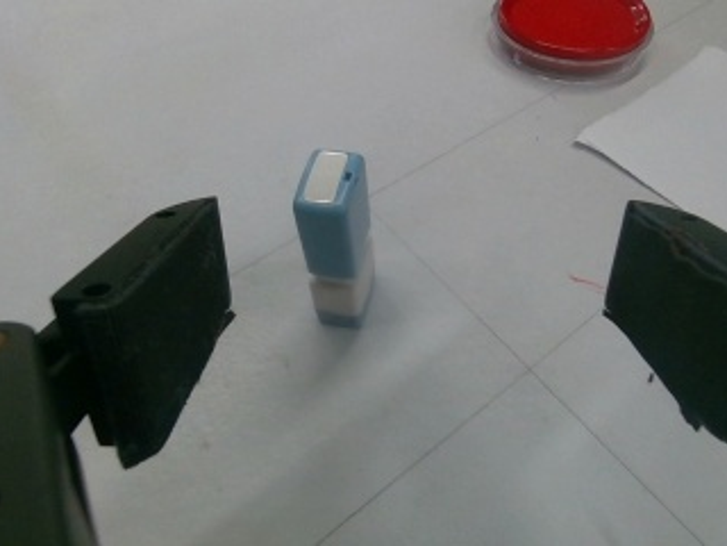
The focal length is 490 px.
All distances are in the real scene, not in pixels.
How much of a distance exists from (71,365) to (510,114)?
204 mm

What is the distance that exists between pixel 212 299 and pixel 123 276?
2.4 centimetres

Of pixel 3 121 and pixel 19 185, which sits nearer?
pixel 19 185

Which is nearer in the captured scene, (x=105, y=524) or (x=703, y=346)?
(x=703, y=346)

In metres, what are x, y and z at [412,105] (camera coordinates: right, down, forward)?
(0.023, -0.078, 0.228)

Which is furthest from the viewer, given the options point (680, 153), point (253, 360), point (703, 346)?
point (680, 153)

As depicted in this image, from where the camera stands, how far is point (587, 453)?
0.139 m

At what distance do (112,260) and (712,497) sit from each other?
158mm

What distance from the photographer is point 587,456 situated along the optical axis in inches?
5.45

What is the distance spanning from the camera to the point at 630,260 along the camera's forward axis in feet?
0.297

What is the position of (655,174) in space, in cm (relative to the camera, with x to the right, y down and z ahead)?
(12.0, -4.1, 19.6)

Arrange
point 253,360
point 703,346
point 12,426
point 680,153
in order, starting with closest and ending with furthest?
1. point 12,426
2. point 703,346
3. point 253,360
4. point 680,153

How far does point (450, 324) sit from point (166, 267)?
10.6cm

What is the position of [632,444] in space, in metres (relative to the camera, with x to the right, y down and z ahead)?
(0.078, 0.050, 0.139)

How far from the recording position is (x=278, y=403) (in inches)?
5.99

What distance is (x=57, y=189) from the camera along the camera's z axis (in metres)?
0.208

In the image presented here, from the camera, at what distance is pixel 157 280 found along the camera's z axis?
0.077 m

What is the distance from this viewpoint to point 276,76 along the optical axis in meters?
0.246

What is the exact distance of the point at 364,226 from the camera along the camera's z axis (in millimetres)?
138

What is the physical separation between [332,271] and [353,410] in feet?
0.143

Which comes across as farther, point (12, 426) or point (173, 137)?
point (173, 137)

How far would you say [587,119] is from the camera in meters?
0.217

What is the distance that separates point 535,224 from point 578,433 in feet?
0.259
